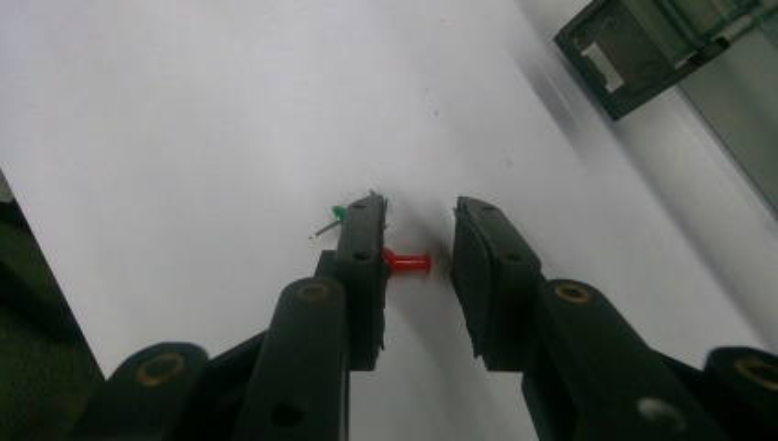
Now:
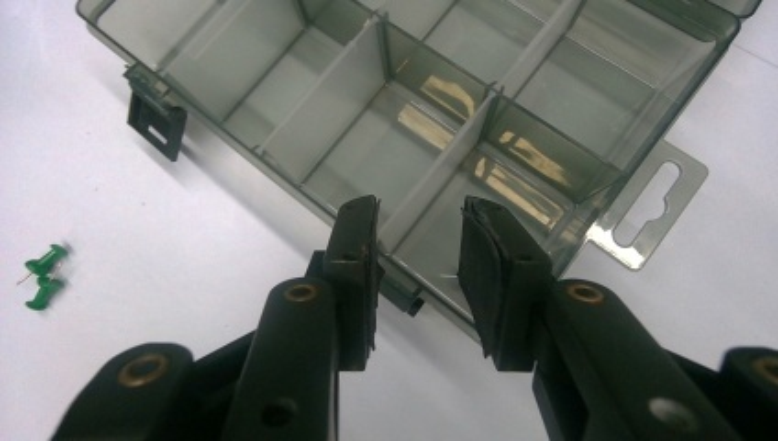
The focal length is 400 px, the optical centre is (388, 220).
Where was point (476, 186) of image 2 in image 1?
out of view
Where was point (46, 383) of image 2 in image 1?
hidden
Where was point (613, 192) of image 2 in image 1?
out of view
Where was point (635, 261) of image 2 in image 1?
out of view
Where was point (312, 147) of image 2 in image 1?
out of view
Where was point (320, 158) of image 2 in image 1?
out of view
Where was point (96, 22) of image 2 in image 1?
out of view
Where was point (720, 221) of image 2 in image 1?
out of view
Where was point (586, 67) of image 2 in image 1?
out of view
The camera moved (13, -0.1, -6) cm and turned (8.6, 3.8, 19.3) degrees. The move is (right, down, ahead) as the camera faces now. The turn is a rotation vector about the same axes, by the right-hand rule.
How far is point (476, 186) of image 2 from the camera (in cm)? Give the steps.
In image 1: out of view, so can't triangulate
Depth by eye ≈ 16.4 cm
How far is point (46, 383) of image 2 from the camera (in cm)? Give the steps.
In image 1: hidden, so can't triangulate
Depth by eye ≈ 16.5 cm
